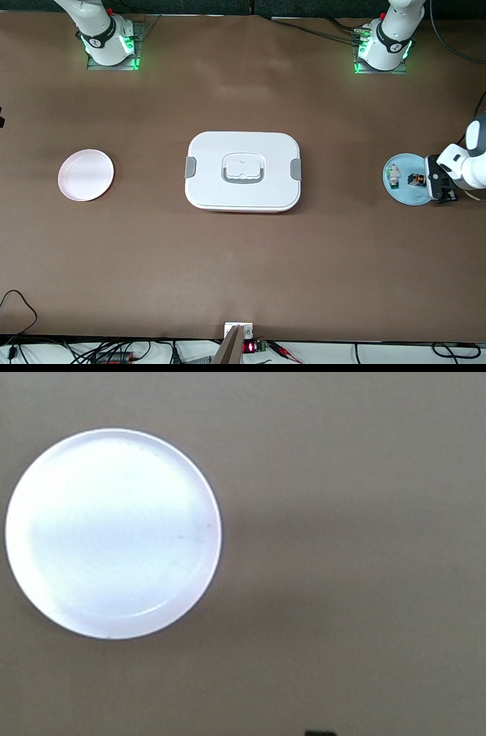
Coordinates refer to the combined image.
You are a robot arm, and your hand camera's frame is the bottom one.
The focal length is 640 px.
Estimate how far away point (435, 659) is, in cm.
59.4
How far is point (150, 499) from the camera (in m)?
0.56
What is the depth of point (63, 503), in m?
0.56
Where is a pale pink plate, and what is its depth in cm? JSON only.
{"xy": [112, 534], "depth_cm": 56.4}
